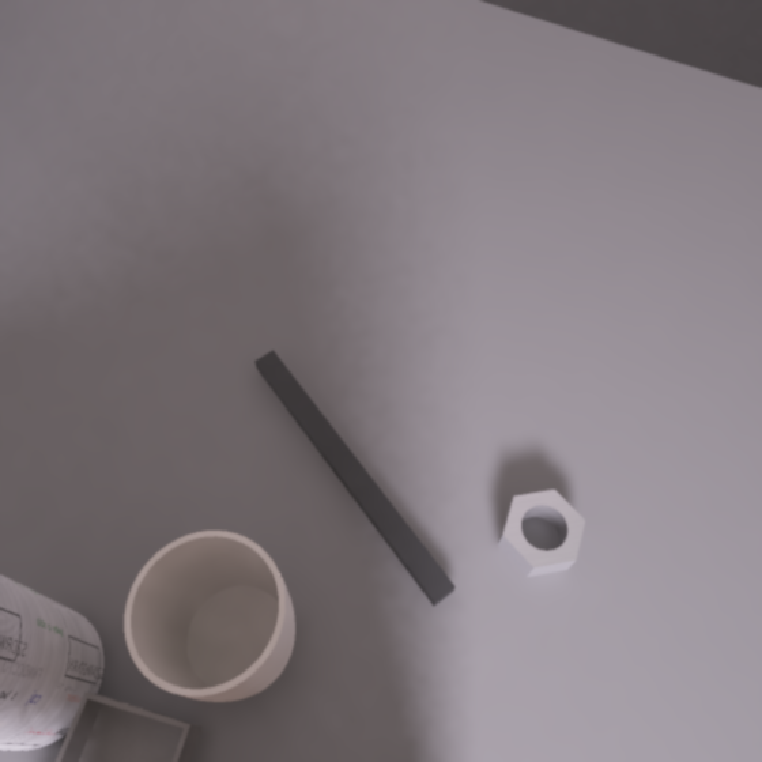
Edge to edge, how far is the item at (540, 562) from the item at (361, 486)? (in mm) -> 34
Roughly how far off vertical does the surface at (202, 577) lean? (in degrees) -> 5
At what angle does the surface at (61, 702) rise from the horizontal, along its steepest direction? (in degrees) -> 90
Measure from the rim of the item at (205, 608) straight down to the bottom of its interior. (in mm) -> 75
